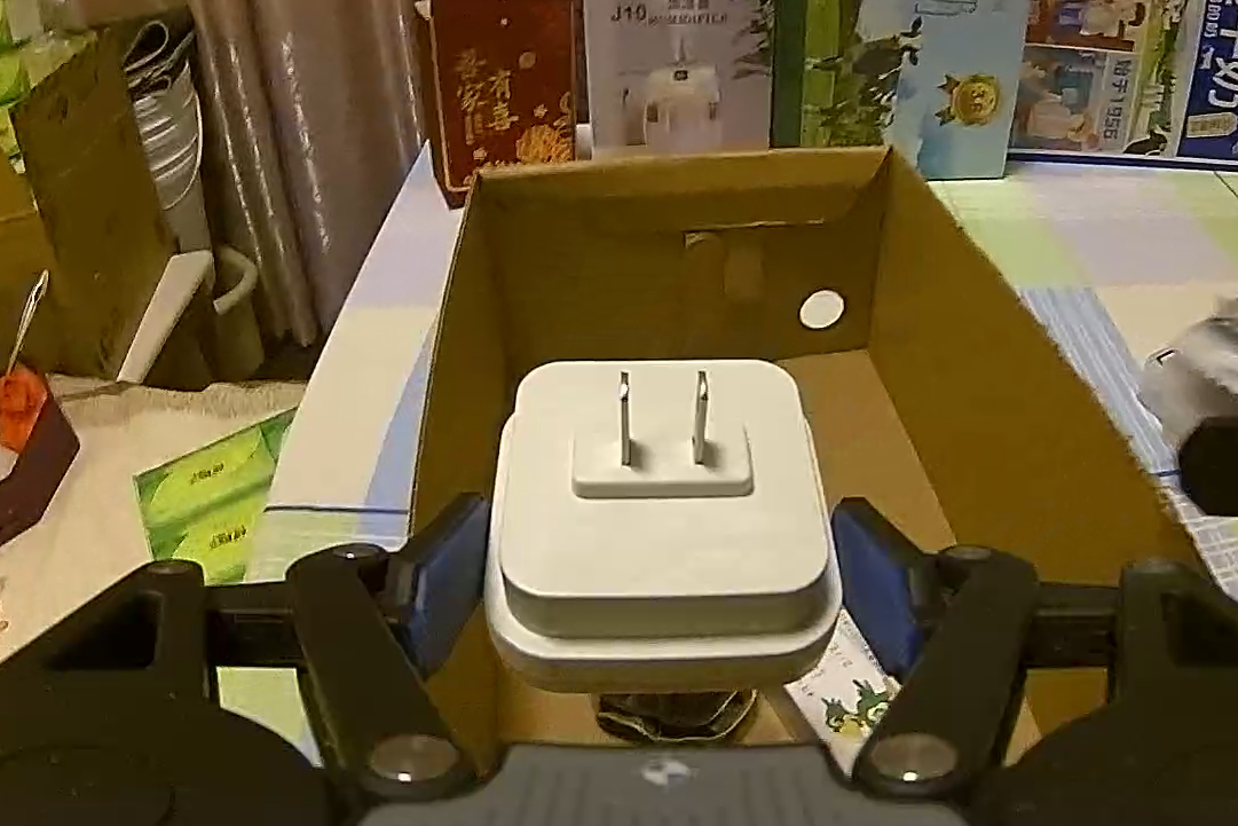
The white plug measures 5 centimetres across.
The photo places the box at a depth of 34 centimetres.
